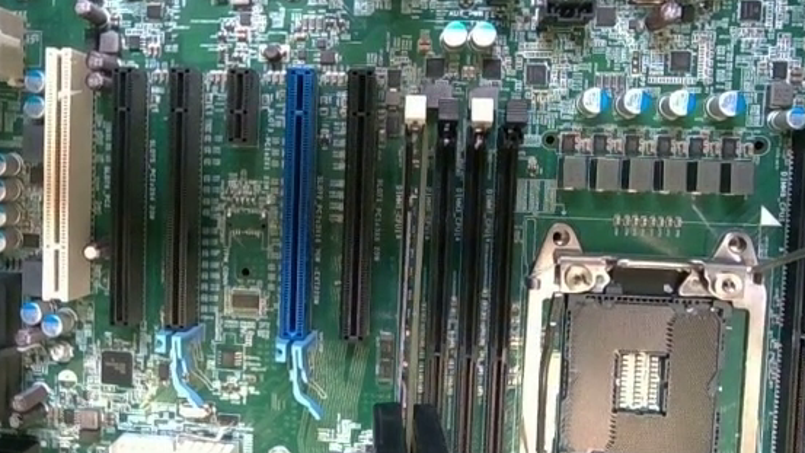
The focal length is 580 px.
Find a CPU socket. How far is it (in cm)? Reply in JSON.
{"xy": [645, 375], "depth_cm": 19.1}
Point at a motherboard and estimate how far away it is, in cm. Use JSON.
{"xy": [246, 271], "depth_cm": 20.3}
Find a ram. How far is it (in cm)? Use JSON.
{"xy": [405, 389], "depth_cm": 19.4}
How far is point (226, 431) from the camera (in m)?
0.206
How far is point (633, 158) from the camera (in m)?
0.186
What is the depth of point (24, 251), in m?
0.210
